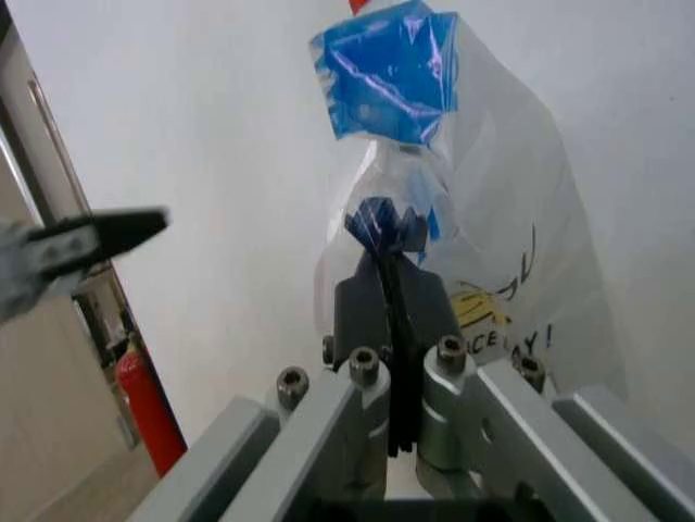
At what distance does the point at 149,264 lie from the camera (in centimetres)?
78.4

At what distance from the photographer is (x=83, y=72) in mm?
710

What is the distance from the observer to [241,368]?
2.379ft

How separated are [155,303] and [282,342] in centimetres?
37.2

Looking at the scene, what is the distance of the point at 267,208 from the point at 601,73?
452mm

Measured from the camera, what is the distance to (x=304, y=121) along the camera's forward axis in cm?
50.5

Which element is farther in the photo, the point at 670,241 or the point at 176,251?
the point at 176,251

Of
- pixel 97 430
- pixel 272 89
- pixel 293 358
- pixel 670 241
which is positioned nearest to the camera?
pixel 670 241

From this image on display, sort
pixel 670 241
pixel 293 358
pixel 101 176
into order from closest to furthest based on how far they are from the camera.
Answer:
pixel 670 241 → pixel 293 358 → pixel 101 176

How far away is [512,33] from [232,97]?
40.0 cm

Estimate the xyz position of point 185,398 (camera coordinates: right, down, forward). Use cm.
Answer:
(-39.6, 24.7, 86.6)

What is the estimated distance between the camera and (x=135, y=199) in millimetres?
744

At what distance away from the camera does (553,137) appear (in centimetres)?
36.5

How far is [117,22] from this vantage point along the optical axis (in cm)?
62.6

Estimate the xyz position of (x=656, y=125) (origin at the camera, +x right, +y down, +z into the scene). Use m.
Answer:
(0.295, -0.099, 0.330)

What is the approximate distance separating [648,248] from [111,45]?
0.86m

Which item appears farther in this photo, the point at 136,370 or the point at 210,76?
the point at 136,370

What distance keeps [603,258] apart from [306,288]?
1.318 feet

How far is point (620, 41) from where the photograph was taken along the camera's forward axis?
32.7cm

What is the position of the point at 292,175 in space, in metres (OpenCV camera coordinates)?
(-0.081, -0.102, 0.539)

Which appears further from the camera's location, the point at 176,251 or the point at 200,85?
the point at 176,251

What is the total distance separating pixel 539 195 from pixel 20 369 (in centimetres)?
210.4

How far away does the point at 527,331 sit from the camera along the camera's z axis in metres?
0.41
